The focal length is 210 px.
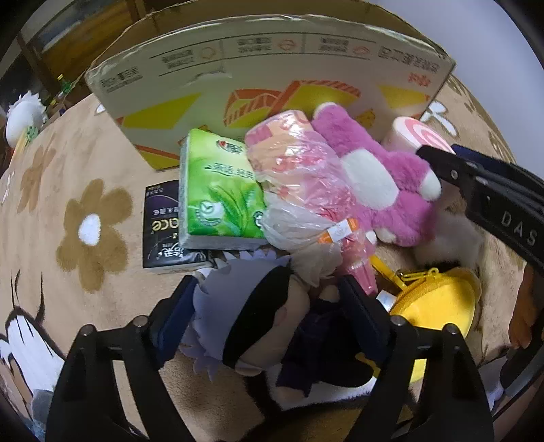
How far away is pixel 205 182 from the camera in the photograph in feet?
0.345

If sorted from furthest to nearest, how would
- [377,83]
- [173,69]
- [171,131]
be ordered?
[171,131], [377,83], [173,69]

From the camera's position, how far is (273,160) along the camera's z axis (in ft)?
0.362

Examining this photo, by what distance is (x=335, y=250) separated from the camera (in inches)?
3.94

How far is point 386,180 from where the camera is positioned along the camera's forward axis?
0.323 ft

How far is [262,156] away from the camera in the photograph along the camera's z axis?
114 mm

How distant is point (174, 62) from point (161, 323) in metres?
0.120

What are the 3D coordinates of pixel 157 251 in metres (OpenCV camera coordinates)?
(-0.070, 0.018, 0.118)

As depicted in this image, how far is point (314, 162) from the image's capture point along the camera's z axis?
0.104m

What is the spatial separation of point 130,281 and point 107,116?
230 millimetres

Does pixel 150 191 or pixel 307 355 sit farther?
pixel 150 191

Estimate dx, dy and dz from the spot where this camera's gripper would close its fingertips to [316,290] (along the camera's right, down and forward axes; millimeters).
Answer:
(25, 1, -25)

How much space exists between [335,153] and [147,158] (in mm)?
138

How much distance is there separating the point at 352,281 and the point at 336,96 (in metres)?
0.110

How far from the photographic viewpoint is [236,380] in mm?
111

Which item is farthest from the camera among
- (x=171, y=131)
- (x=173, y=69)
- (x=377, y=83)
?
(x=171, y=131)

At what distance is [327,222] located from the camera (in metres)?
0.100

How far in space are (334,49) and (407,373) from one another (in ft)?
0.460

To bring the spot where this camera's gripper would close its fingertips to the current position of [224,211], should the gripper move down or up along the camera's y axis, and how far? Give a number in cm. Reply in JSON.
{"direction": "up", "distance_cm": 4.0}

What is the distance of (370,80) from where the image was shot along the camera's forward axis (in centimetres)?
9.6

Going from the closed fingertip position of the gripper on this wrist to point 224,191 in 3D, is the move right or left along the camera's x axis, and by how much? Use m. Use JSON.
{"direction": "left", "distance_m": 0.023}

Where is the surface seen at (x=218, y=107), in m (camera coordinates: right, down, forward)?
(-0.031, -0.069, 0.111)

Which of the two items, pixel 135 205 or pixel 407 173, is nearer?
pixel 407 173

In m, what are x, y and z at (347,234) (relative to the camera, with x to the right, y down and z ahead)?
(0.039, 0.006, 0.100)

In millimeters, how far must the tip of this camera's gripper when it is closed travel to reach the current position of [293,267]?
31

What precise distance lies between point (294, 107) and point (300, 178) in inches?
2.10

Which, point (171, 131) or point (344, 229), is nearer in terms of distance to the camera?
point (344, 229)
